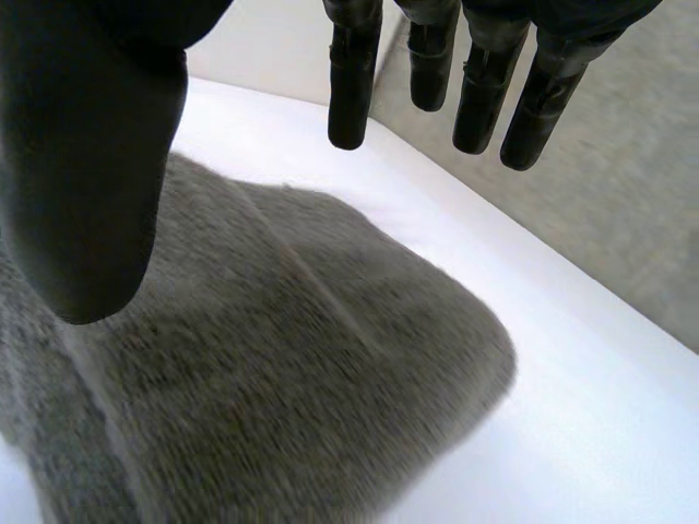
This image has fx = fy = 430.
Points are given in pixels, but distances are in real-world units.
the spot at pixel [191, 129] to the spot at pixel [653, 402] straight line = 52 centimetres
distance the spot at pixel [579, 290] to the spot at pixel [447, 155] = 33 centimetres
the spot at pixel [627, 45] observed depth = 54 centimetres
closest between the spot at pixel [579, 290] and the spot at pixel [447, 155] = the spot at pixel [579, 290]
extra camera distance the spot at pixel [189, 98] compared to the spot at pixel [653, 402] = 16 centimetres
